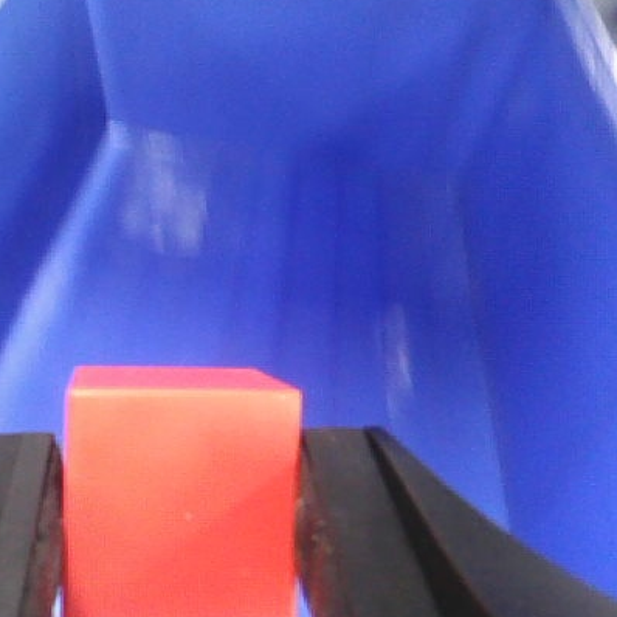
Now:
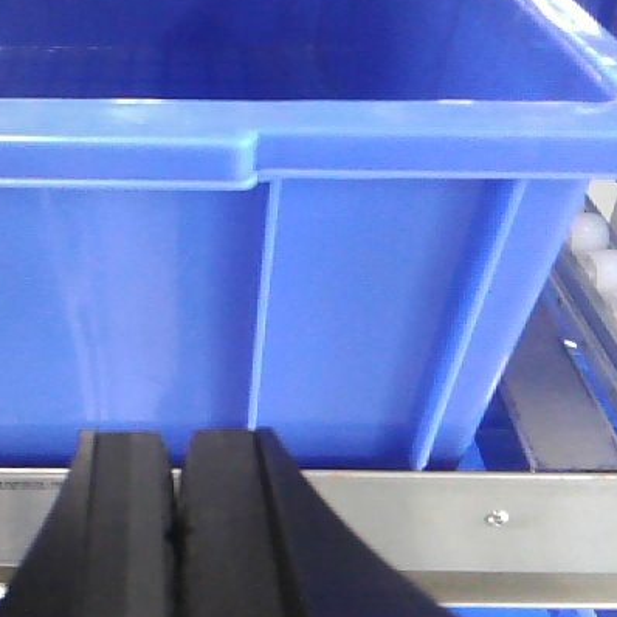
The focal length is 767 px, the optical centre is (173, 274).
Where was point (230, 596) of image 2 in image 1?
on the gripper
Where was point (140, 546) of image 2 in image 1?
on the gripper
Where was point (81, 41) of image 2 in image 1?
[211, 138]
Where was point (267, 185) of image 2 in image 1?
out of view
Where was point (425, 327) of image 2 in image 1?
out of view
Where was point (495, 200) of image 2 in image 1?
out of view
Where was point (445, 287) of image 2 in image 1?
out of view
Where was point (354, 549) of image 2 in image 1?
on the gripper
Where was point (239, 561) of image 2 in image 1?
on the gripper
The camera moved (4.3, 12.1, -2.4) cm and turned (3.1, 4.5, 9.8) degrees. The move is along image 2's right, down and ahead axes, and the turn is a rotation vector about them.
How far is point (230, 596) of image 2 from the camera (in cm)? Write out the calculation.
Same point in image 1: it moves with the camera, so can't triangulate
Depth ≈ 7.9 cm
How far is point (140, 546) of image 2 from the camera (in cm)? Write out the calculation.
Same point in image 1: it moves with the camera, so can't triangulate
Depth ≈ 8.6 cm
